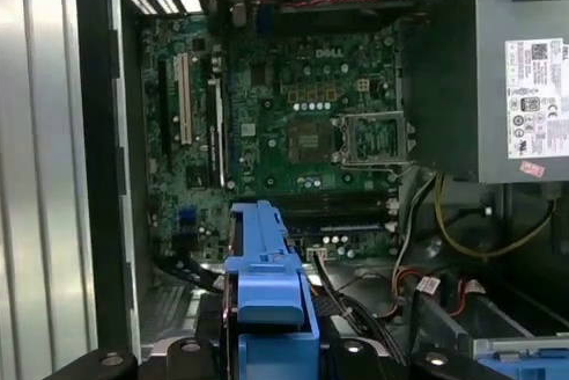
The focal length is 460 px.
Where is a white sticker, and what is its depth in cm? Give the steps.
Location: (538, 88)
Edges: (538, 40), (540, 158)
Apparent size = √((540 - 538)² + (158 - 40)²) = 118 px
True size ≈ 7.8 cm
Depth = focal length · true size / apparent size = 460 · 7.8 / 118 = 30.4 cm
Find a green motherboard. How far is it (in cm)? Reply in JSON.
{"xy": [295, 112], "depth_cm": 44.7}
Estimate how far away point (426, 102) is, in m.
0.39
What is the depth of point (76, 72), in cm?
47.0
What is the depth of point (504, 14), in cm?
29.8
